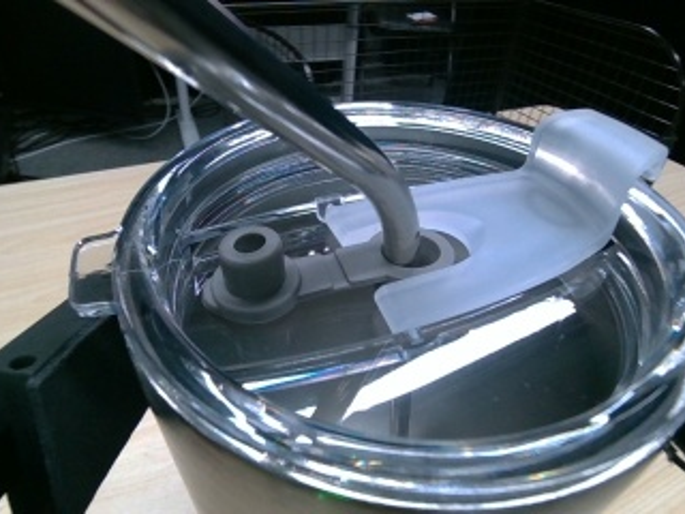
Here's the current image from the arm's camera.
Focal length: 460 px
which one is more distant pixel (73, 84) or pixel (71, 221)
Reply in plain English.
Pixel (73, 84), I'd say.

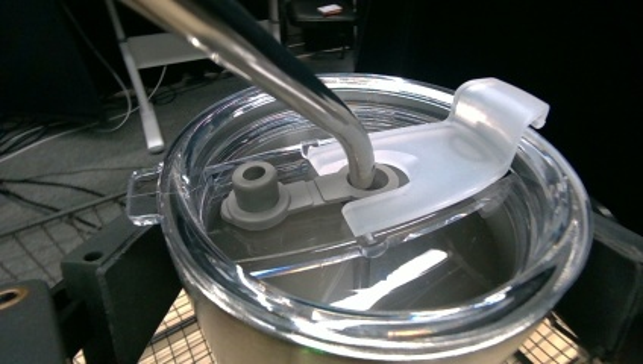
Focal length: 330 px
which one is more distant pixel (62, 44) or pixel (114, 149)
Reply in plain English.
Pixel (114, 149), I'd say.

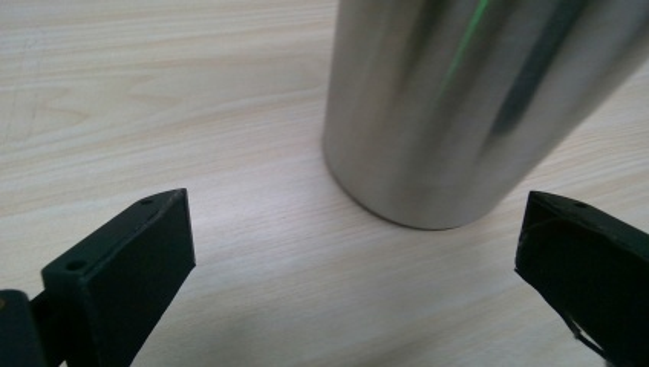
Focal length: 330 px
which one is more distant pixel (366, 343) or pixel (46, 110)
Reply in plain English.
Pixel (46, 110), I'd say.

